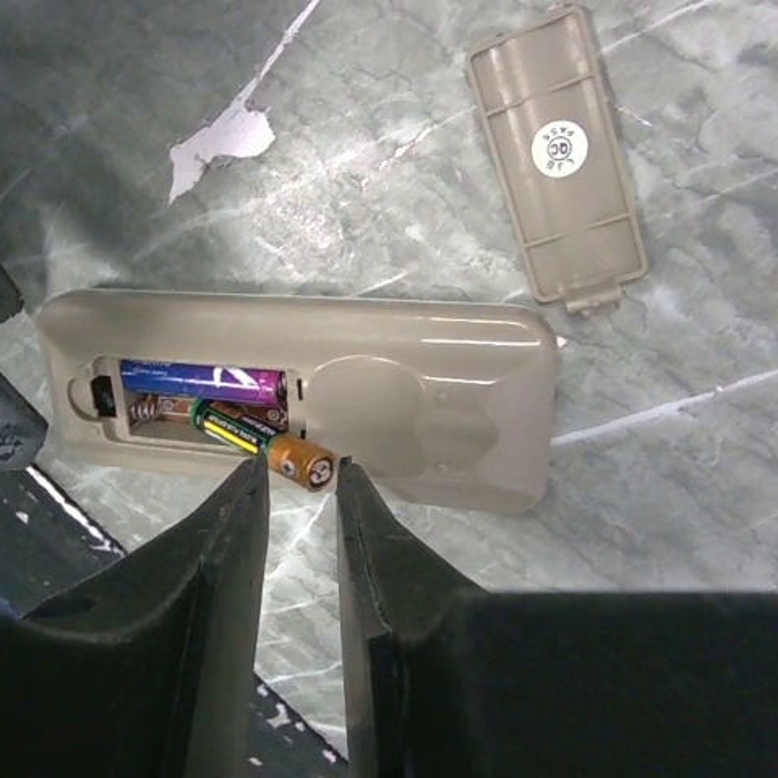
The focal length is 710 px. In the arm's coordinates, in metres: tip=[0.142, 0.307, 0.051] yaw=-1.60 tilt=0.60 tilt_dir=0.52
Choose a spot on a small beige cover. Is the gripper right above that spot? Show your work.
Small beige cover: pixel (530, 68)
Where the gripper would land: (317, 453)
Gap right in the image ≈ 0.037 m
Gap up in the image ≈ 0.080 m
Image right, in the arm's axes = (cos(yaw), sin(yaw)) = (cos(-1.60), sin(-1.60)) = (-0.029, -1.000)
Image up, in the arm's axes = (-sin(yaw), cos(yaw)) = (1.000, -0.029)
Move = gap right × image right + gap up × image up = 0.037 × (-0.029, -1.000) + 0.080 × (1.000, -0.029) = (0.079, -0.039) m
Target = tip + move = (0.142, 0.307) + (0.079, -0.039) = (0.221, 0.268) m
Length of the move = √(0.079² + (-0.039)²) = 0.088 m
Lined up (within 0.02 m)? 0.088 ≥ 0.02, so no
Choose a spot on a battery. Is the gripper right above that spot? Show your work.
Battery: pixel (235, 384)
Where the gripper would land: (317, 453)
Gap right in the image ≈ -0.023 m
Gap up in the image ≈ 0.011 m
Image right, in the arm's axes = (cos(yaw), sin(yaw)) = (cos(-1.60), sin(-1.60)) = (-0.029, -1.000)
Image up, in the arm's axes = (-sin(yaw), cos(yaw)) = (1.000, -0.029)
Move = gap right × image right + gap up × image up = -0.023 × (-0.029, -1.000) + 0.011 × (1.000, -0.029) = (0.012, 0.023) m
Target = tip + move = (0.142, 0.307) + (0.012, 0.023) = (0.154, 0.330) m
Length of the move = √(0.012² + 0.023²) = 0.026 m
Lined up (within 0.02 m)? 0.026 ≥ 0.02, so no
